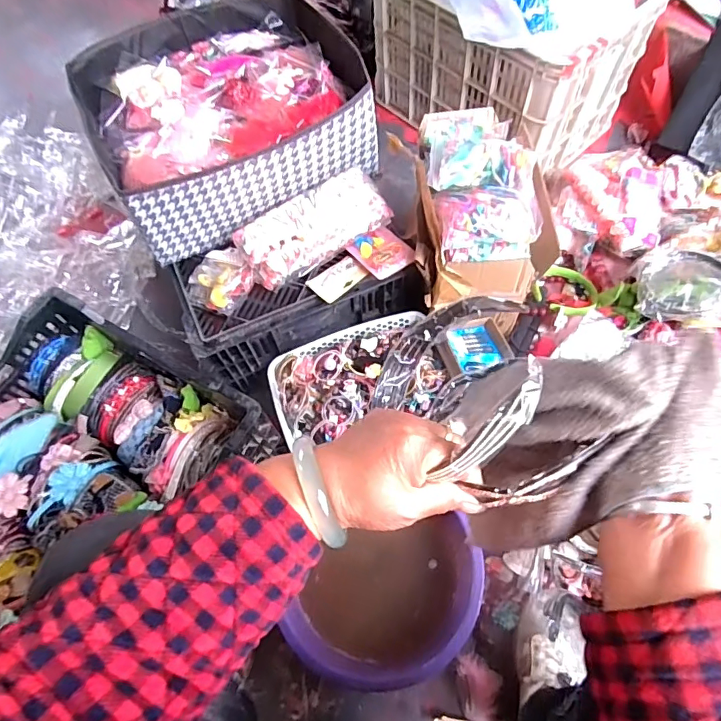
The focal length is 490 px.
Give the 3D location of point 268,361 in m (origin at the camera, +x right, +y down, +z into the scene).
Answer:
(-0.158, 0.002, 0.842)

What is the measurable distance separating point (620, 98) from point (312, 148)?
81.7 centimetres

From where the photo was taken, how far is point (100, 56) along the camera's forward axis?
2.562 ft

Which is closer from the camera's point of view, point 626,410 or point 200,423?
point 626,410

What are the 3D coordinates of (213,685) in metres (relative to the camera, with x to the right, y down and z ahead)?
(-0.086, 0.189, 0.280)

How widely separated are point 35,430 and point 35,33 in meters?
1.418

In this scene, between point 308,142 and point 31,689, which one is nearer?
point 31,689

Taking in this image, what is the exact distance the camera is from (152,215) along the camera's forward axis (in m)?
0.689

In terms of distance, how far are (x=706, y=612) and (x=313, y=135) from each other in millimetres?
675

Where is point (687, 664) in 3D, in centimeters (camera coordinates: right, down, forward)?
(16.0, 14.9, 23.3)

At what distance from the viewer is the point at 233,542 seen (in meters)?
0.276

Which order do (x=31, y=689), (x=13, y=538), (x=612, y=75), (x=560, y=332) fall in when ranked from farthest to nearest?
(x=612, y=75) > (x=560, y=332) > (x=13, y=538) > (x=31, y=689)

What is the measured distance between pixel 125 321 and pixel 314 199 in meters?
0.468

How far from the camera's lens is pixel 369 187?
0.761 metres

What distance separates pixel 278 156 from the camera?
68.9cm

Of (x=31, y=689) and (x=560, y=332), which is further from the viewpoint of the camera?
(x=560, y=332)

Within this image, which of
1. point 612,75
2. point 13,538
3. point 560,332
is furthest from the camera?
point 612,75

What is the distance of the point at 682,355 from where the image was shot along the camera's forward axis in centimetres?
29.5

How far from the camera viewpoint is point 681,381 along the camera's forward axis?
0.946ft

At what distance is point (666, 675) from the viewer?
0.786 ft

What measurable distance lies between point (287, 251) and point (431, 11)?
60.2cm

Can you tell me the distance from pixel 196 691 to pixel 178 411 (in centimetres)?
50.0

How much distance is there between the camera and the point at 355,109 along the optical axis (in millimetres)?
707
